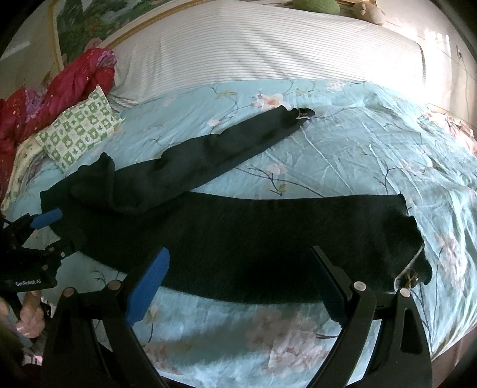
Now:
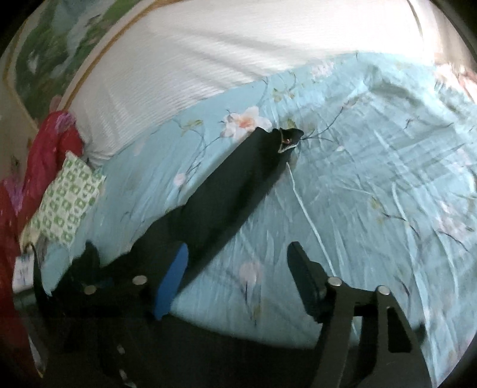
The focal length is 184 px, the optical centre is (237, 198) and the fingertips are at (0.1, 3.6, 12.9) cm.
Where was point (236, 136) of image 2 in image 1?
[263, 107]
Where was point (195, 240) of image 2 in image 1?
[230, 150]
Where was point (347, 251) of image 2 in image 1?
[341, 162]
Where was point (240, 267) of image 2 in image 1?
[267, 166]
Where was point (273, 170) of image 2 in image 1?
[291, 127]
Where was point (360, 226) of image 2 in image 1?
[348, 154]
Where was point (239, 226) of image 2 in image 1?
[265, 149]
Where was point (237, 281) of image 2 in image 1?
[264, 173]
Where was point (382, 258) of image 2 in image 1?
[363, 167]
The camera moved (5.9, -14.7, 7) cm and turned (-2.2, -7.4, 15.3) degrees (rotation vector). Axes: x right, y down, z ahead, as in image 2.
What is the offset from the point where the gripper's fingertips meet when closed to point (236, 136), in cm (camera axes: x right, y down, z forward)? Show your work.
In image 1: (263, 107)
Lens distortion: too large to triangulate
Estimated depth ≈ 34.6 cm
Right of the camera ≈ -0.2 cm
Down from the camera ≈ -12.1 cm
Offset = (right, down, depth) - fingertips = (-0.2, -12.1, 34.6) - (0.1, 3.6, 12.9) = (-0.3, -15.7, 21.7) cm
Would closing now pinch that exact spot? no
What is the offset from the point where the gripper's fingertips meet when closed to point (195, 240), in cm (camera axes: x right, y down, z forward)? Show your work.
In image 1: (230, 150)
Lens distortion: small
With the camera's turn undone = (230, 150) rotated by (2.2, 7.4, -15.3) degrees = (240, 143)
Disparity in y = 143 - 240 = -97 px
Pixels from centre = 143 - 198 = -55 px
Depth = (focal length * move down - pixels from centre * move ahead) / disparity = (184 * (-14.7) - (-55) * 7) / (-97) = (-2704.8 - (-385)) / (-97) = -2319.8 / (-97) = 23.9 cm
Right of the camera ≈ -5.7 cm
Down from the camera ≈ 5.7 cm
Offset = (right, down, depth) - fingertips = (-5.7, 5.7, 23.9) - (0.1, 3.6, 12.9) = (-5.8, 2.1, 11.0) cm
Would closing now pinch that exact spot? no
